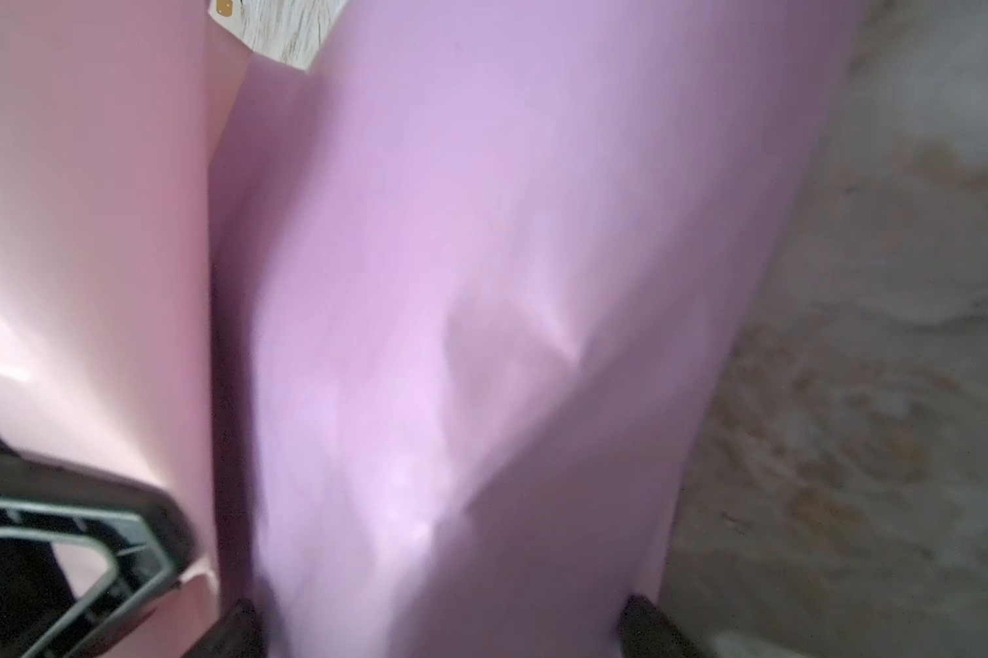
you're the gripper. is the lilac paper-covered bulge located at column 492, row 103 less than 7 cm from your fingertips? No.
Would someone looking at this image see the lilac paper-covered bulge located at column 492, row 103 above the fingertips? Yes.
